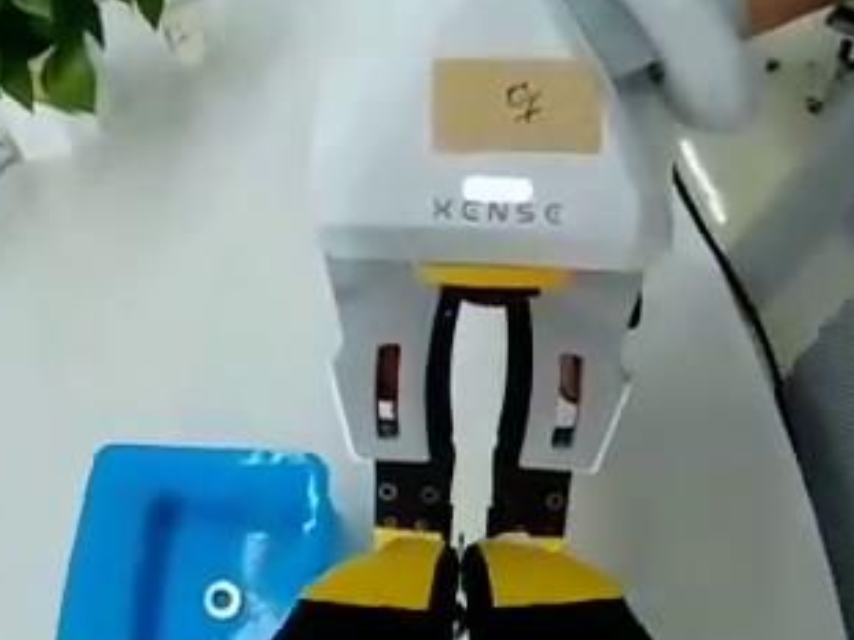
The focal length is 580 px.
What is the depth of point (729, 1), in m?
0.083
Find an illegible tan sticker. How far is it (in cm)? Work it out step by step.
Pixel: (495, 105)
Endpoints: (432, 105), (599, 105)
Apparent span = 599 - 432 = 167 px
True span ~ 2.6 cm
Depth = focal length * true span / apparent span = 580 * 2.6 / 167 = 9.0 cm
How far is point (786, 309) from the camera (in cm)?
34.5
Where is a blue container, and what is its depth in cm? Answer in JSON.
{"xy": [199, 550], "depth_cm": 25.4}
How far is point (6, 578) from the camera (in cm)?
23.1
